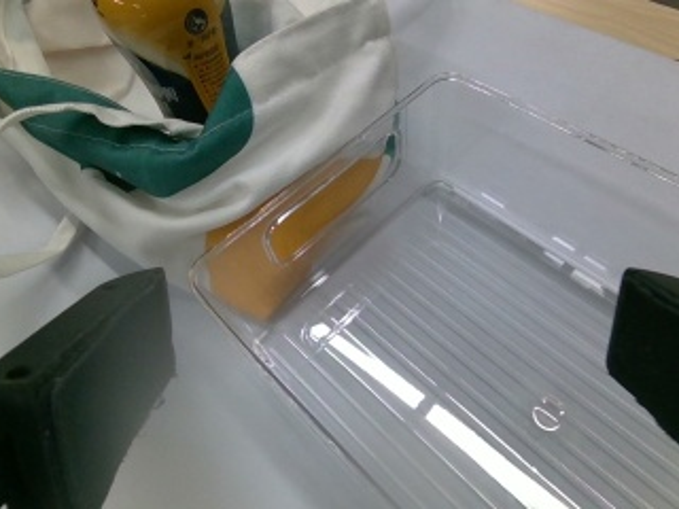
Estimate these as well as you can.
<question>In this picture, how far from the camera is the tray at 493,350? (Unit: mm)</question>
<answer>219</answer>
<question>What's the depth of the bottle at 181,43 in this frame? (Unit: mm)</question>
<answer>204</answer>
<question>What's the depth of point 514,183 in this frame? (Unit: mm)</question>
<answer>272</answer>
<question>How much farther away does point 296,348 sit than the bag at 219,160? (Unit: mm)</question>
<answer>34</answer>
<question>Please report the distance between the lens and point 287,149. (Unit: mm)</question>
<answer>202</answer>
<question>How far is it from the bottle at 181,43 over to the bag at 219,160? (Unit: mm)</question>
<answer>56</answer>
<question>What's the distance from my viewpoint to point 467,329? (Unit: mm)</question>
<answer>226</answer>
